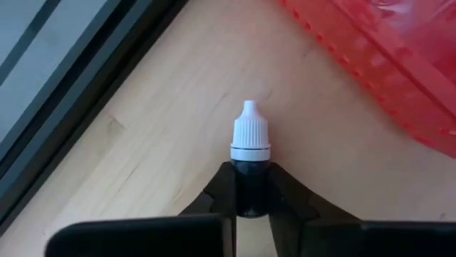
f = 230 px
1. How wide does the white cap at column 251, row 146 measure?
1.3 centimetres
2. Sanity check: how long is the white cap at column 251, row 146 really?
2.3 centimetres
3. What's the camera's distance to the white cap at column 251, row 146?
8.6 centimetres
